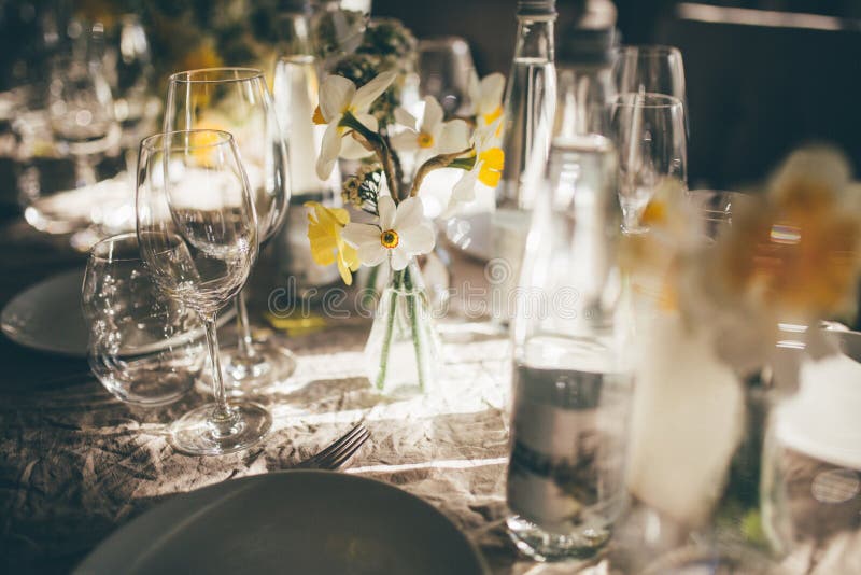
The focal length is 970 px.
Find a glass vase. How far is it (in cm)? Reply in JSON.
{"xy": [403, 337], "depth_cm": 62.6}
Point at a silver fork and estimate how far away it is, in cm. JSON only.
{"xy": [338, 451], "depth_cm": 57.3}
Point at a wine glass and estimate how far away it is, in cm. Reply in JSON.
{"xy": [265, 178], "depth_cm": 65.6}
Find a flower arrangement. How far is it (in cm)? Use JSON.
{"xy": [397, 196], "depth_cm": 59.0}
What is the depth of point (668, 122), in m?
0.647
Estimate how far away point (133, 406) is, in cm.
62.6
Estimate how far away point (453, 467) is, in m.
0.563
